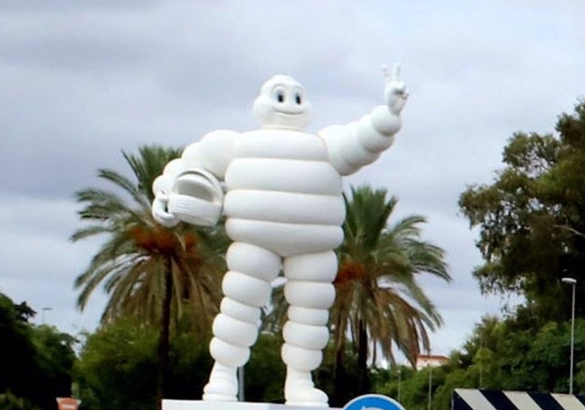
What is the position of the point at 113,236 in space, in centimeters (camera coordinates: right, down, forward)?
(-473, 85, 4875)

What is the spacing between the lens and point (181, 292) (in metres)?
48.3

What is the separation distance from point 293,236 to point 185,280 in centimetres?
1591

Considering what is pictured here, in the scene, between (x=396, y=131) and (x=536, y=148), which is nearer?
(x=396, y=131)

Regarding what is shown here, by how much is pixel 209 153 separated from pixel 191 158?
1.95 feet

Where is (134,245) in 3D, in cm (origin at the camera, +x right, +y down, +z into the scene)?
(-414, 106, 4820)

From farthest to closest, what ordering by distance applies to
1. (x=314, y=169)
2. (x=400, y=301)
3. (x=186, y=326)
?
(x=186, y=326), (x=400, y=301), (x=314, y=169)

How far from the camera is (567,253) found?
73486 millimetres

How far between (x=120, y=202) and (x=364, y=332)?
7356mm

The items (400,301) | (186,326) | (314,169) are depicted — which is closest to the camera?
(314,169)

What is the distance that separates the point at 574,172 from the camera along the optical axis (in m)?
70.7

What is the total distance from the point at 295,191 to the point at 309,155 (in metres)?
0.70

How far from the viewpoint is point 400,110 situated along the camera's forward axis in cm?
3232

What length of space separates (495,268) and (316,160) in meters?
42.3

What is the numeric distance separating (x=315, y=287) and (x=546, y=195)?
39.6 metres

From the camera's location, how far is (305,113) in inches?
1301

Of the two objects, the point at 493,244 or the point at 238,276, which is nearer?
the point at 238,276

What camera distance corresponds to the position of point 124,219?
48.5 metres

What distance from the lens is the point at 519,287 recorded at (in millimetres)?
75852

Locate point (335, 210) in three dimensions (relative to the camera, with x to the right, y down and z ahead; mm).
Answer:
(765, 101, 32912)

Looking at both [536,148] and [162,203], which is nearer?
[162,203]

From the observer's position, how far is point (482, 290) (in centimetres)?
7532

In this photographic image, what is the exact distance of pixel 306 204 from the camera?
32397 millimetres
